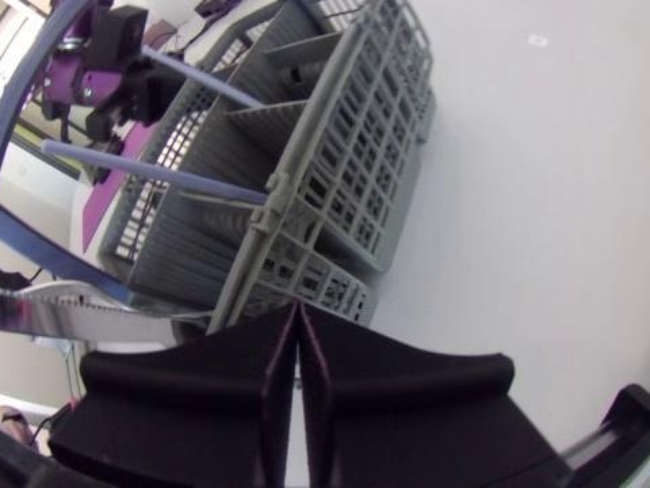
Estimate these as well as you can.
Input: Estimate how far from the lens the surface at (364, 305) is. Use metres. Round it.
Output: 0.18 metres.
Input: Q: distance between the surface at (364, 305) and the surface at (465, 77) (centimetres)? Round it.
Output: 20 centimetres.
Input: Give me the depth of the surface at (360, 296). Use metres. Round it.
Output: 0.17 metres.
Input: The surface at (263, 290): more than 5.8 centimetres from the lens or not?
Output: Yes.
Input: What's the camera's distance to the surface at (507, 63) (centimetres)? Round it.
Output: 19 centimetres.
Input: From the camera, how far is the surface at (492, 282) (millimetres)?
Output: 158 millimetres.
